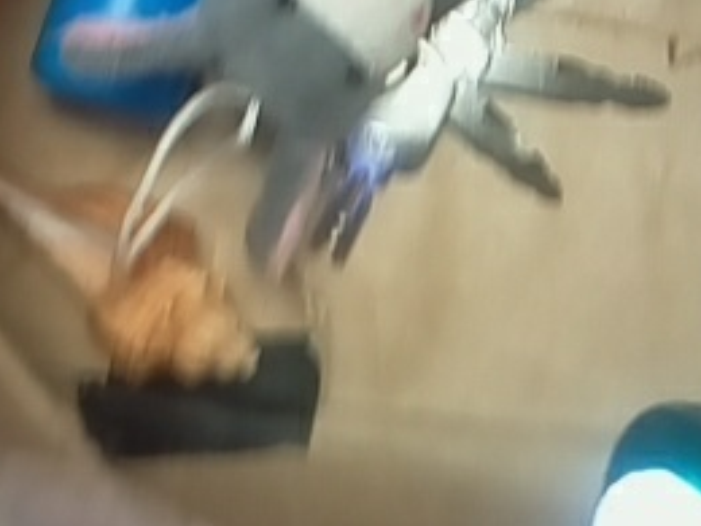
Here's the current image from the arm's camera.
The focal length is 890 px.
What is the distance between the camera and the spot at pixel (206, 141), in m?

0.199

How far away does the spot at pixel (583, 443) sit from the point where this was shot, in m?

0.206

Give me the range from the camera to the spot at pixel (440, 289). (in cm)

20.5

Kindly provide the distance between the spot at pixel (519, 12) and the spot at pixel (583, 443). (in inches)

3.8

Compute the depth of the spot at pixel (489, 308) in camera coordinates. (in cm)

20.6

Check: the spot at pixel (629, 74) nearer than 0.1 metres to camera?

No

